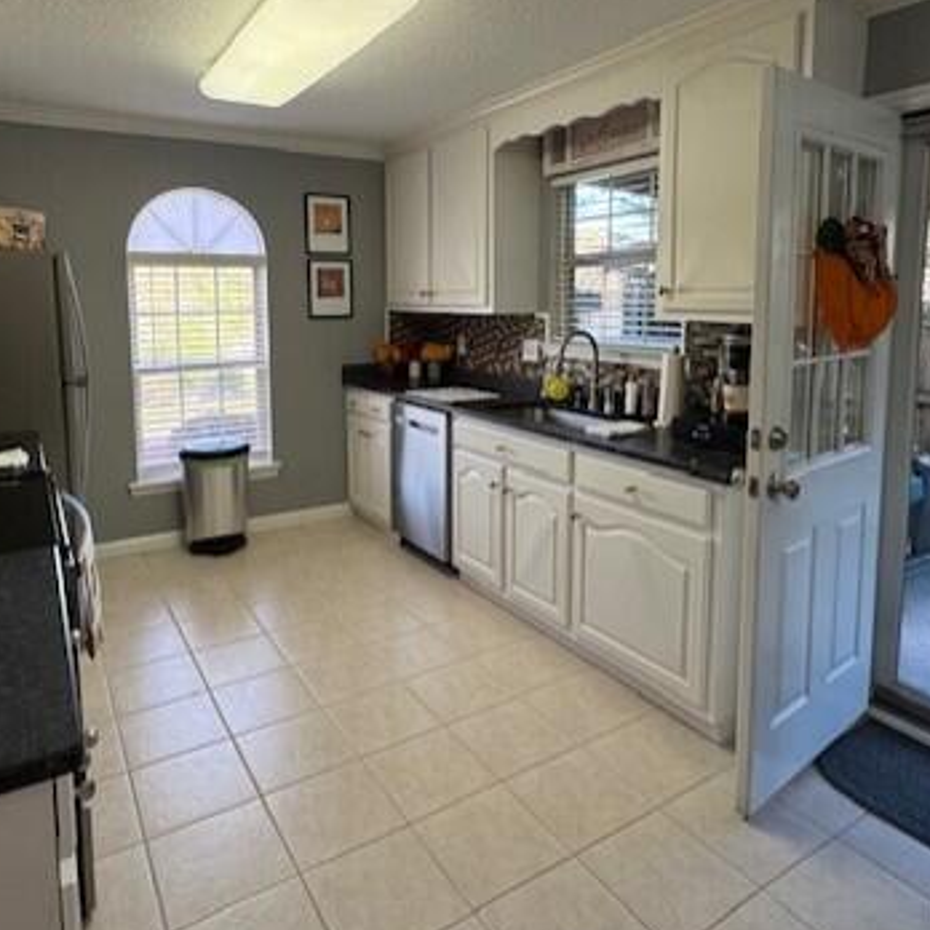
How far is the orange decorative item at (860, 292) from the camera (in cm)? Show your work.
Edges: (851, 217), (856, 350)
Physical size ~ 37.9 cm
Apparent size = sqrt((856 - 851)**2 + (350 - 217)**2) = 133 px
Focal length ~ 710 px
Depth = focal length * physical size / apparent size = 710 * 37.9 / 133 = 202.3 cm
